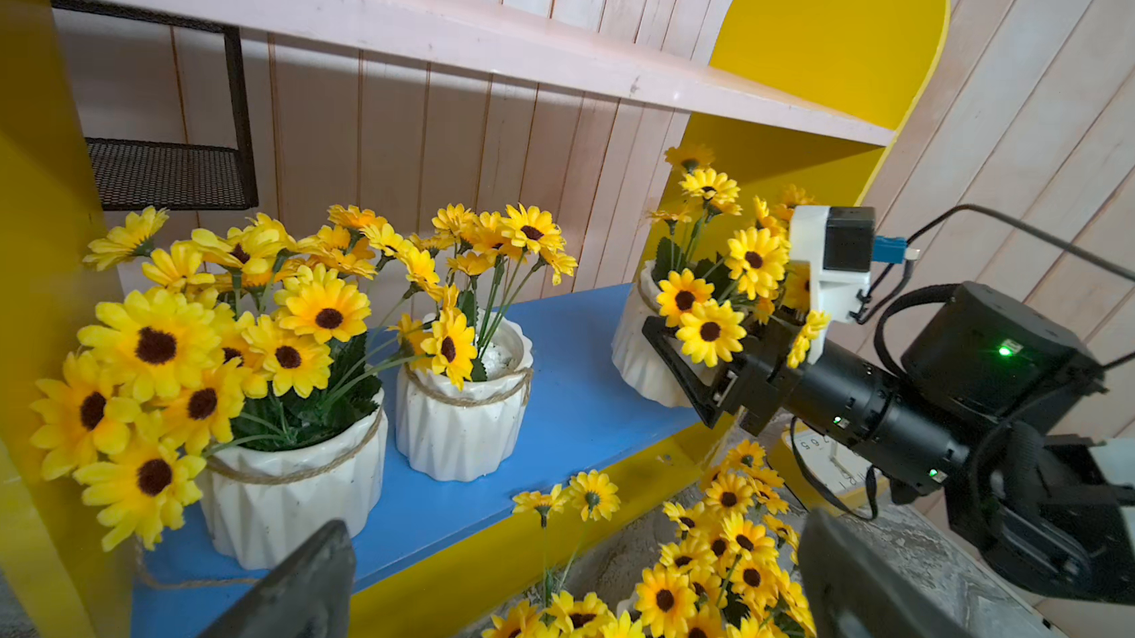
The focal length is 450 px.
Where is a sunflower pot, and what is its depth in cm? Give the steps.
Position in the image: (455, 427)
Opposite edges: (397, 443), (531, 380)
Span in the image = sqrt((531 - 397)**2 + (443 - 380)**2) = 148 px
Physical span ~ 9.7 cm
Depth = focal length * physical span / span in the image = 450 * 9.7 / 148 = 29.5 cm
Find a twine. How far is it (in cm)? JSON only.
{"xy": [527, 371], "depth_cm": 29.8}
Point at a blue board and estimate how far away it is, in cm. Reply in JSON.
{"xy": [589, 424], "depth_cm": 37.7}
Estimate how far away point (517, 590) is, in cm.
39.0
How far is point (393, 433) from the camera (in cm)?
32.4
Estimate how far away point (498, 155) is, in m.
0.576
